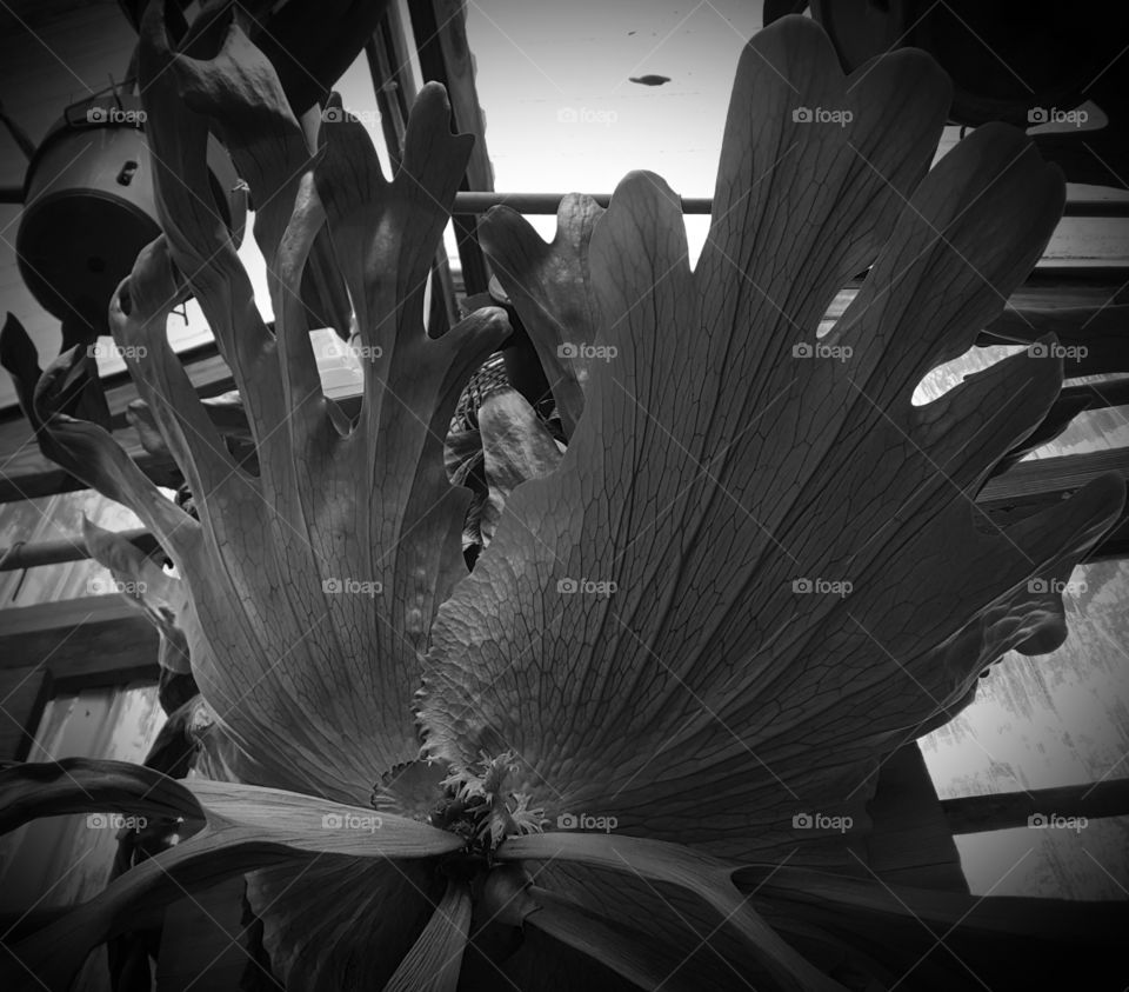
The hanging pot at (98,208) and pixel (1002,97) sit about 84 cm from each other.
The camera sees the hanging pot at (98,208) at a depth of 149 cm.
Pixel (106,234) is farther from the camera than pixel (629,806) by 61 cm.
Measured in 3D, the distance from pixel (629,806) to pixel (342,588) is 22 cm.
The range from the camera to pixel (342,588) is 94 cm.
